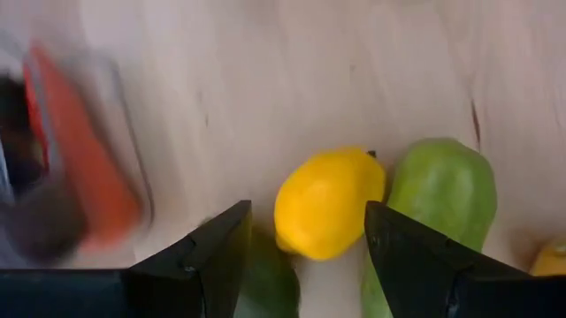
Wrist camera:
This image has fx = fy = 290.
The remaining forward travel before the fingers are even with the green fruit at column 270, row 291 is 12 millimeters.
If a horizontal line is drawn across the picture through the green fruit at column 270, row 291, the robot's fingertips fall above it.
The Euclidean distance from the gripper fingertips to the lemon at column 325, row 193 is 29 millimeters.
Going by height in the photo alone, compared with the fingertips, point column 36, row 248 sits lower.
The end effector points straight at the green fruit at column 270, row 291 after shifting 18 millimeters left and 51 millimeters down.
